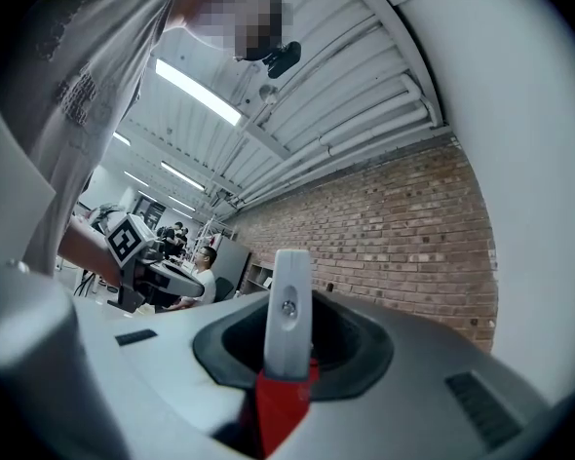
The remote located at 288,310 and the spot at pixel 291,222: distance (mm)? 1887 millimetres
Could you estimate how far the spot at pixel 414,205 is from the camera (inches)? 32.8 inches
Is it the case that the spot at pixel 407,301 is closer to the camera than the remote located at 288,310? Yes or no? no
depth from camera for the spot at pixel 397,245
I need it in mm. 851 millimetres
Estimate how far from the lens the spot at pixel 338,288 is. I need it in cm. 106.7 centimetres
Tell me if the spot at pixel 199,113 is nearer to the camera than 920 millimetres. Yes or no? no
